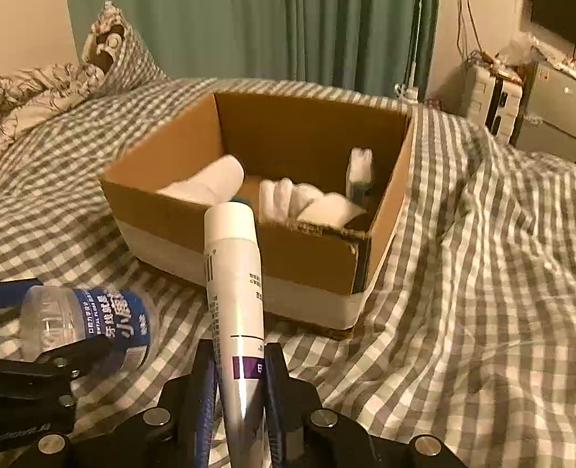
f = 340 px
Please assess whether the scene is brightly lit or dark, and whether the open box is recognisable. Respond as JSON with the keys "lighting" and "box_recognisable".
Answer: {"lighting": "bright", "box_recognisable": true}
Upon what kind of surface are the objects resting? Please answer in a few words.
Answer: A wrinkled, checked fabric
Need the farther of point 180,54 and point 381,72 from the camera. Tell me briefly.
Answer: I think point 381,72.
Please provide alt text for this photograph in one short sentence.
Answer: An open brown box holding several pale items sits on rumpled checked fabric, with a white cylindrical object and a gripper in front.
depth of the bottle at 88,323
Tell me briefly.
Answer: It's roughly 180 millimeters from the lens.
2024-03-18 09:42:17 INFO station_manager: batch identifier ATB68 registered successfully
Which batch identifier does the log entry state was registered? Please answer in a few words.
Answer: ATB68
